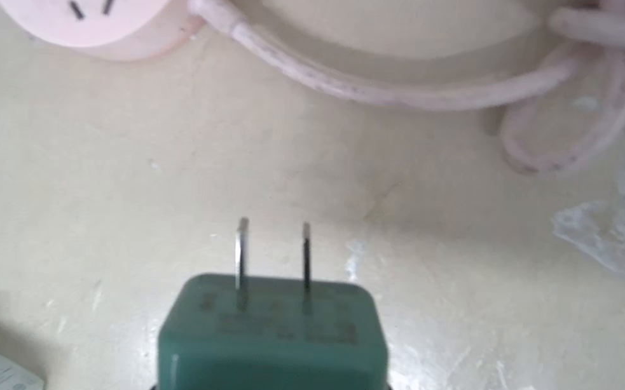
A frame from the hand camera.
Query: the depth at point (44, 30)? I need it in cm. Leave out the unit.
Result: 14.7
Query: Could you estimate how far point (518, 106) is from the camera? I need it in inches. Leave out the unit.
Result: 5.8
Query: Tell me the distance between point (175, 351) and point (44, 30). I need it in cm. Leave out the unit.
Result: 13.3
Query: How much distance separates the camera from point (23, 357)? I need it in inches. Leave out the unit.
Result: 7.8
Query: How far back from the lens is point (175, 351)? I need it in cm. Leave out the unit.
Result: 7.5
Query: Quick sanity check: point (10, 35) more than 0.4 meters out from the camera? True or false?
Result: False
